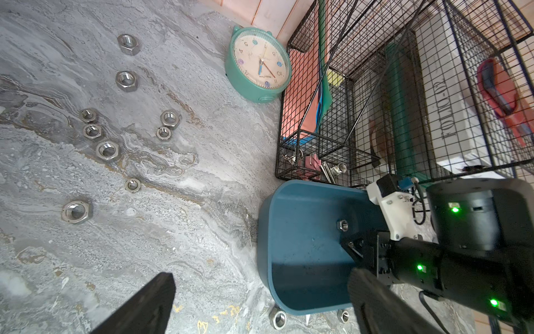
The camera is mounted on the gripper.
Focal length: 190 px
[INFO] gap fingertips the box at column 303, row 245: 24.8 centimeters.
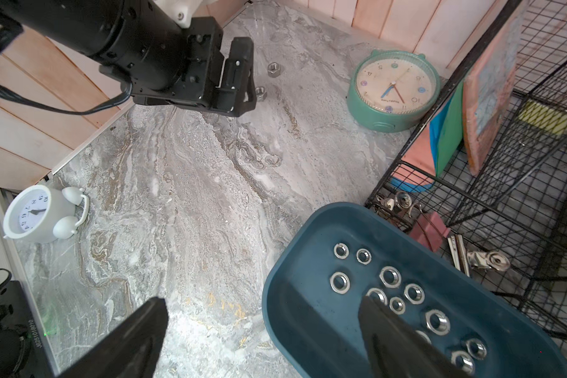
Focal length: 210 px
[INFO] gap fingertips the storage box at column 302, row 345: 19.7 centimeters.
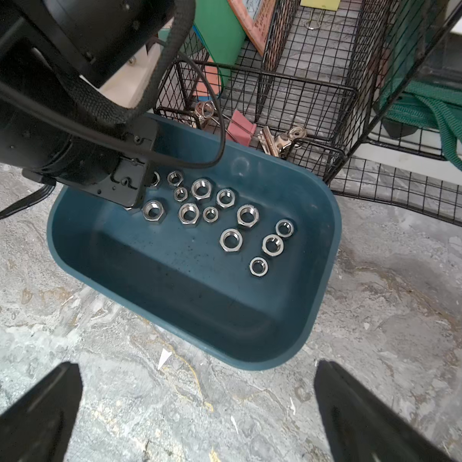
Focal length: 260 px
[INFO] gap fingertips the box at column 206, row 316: 16.9 centimeters.
